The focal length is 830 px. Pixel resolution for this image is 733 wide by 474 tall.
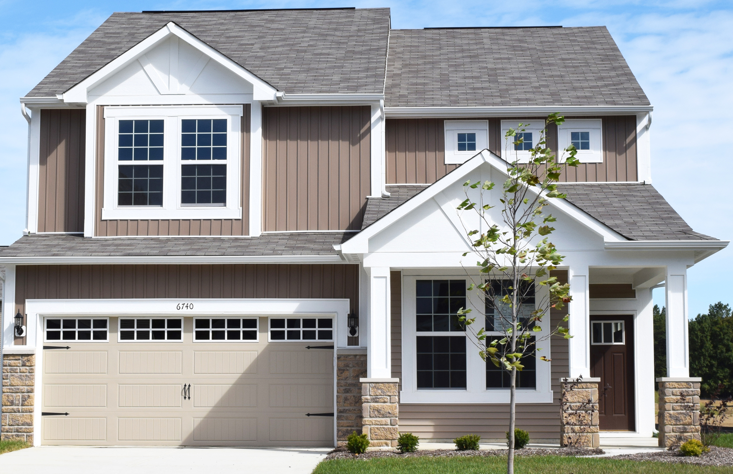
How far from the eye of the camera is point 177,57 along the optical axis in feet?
50.4

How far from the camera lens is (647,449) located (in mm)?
12900

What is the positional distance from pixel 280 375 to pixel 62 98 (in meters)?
6.32

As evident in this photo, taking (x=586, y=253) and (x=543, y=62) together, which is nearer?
(x=586, y=253)

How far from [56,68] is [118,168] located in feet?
9.93

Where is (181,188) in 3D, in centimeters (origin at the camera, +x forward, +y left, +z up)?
(1503, 336, 88)

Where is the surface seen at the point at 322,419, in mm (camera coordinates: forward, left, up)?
(14257, 763, -3142)

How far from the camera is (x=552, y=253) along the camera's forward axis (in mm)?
9510

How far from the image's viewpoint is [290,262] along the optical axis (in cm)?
1412

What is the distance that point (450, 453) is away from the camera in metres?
12.2

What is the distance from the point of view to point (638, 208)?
566 inches

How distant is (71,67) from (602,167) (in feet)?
34.9

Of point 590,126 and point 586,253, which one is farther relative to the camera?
point 590,126

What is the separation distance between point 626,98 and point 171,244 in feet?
29.6

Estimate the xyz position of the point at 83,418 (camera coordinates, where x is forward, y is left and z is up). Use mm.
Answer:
(14410, 4950, -3168)

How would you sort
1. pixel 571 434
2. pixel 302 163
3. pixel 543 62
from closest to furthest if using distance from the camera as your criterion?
pixel 571 434 → pixel 302 163 → pixel 543 62

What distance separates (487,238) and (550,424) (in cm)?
617

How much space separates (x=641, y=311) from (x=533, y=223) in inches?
305

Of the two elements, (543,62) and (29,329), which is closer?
(29,329)

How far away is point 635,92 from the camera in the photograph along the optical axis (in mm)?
16365

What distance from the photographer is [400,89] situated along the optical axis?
16700 millimetres

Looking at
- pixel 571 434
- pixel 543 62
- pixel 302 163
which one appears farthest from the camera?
pixel 543 62

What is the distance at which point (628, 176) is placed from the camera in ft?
52.2
